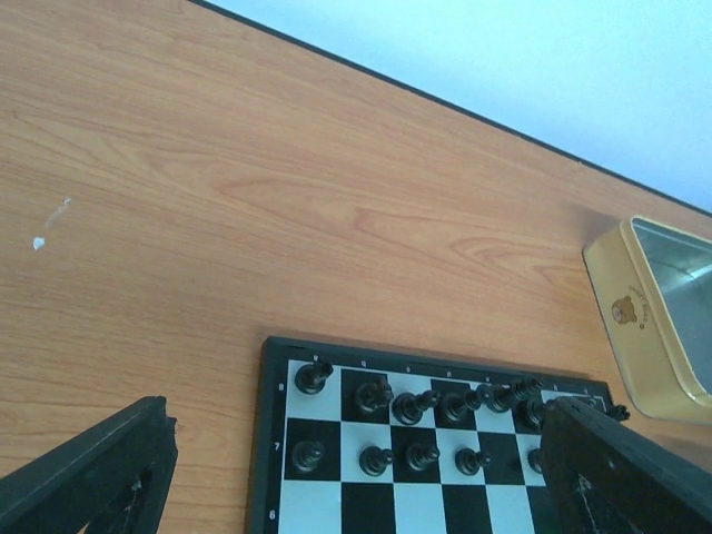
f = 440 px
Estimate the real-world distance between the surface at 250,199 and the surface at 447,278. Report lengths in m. 0.169
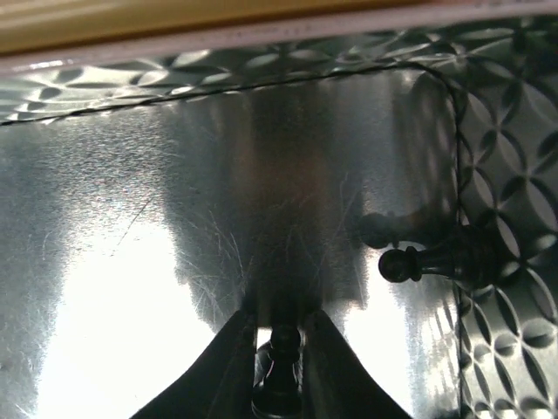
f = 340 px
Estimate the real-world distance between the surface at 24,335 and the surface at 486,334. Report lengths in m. 0.127
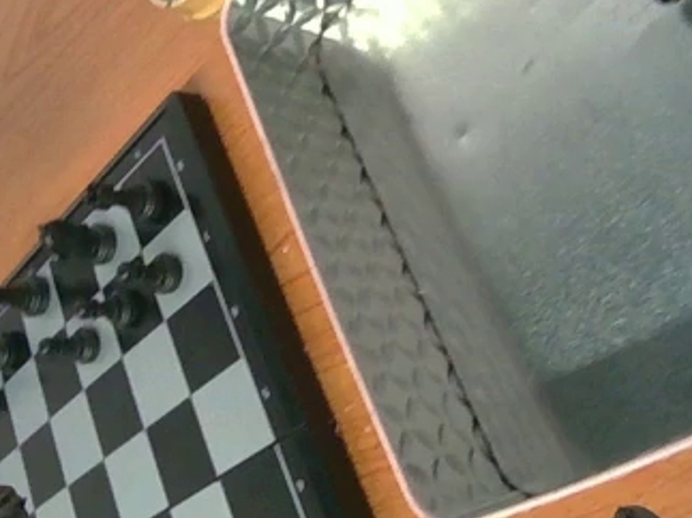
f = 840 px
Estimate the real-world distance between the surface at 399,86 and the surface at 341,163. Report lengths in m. 0.031
